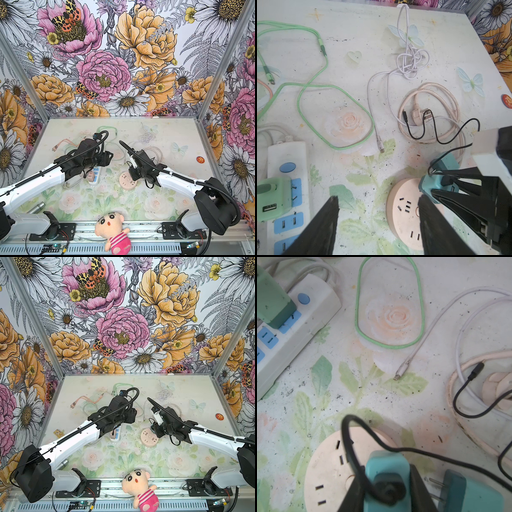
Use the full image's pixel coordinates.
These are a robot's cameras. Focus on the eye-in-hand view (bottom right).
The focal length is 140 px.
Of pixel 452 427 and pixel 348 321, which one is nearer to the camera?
pixel 452 427

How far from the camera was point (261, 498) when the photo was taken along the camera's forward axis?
0.168 metres

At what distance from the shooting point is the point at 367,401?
18.1 cm

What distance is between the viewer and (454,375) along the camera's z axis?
0.565ft

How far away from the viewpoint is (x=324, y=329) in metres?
0.217

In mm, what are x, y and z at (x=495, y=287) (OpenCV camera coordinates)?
(151, -123, 198)

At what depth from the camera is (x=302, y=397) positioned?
0.637 feet

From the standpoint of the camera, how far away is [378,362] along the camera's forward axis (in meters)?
0.192

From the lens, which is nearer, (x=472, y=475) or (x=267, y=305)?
(x=472, y=475)

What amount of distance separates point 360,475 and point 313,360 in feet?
0.572

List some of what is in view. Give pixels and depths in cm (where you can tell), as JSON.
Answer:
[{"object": "black cable", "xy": [345, 440]}, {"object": "teal plug", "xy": [386, 469], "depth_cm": 7.9}, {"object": "round pink socket", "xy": [329, 467], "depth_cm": 13.9}]

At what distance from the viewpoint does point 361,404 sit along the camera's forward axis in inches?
7.12

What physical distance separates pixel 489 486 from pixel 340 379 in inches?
7.65

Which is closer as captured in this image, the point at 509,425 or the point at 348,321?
the point at 509,425

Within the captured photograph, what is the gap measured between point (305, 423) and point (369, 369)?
0.347 feet

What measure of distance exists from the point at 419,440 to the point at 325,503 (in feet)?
0.361

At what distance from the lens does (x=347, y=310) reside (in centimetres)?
22.0

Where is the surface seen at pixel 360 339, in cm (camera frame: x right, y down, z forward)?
(-3.3, -5.9, 20.5)
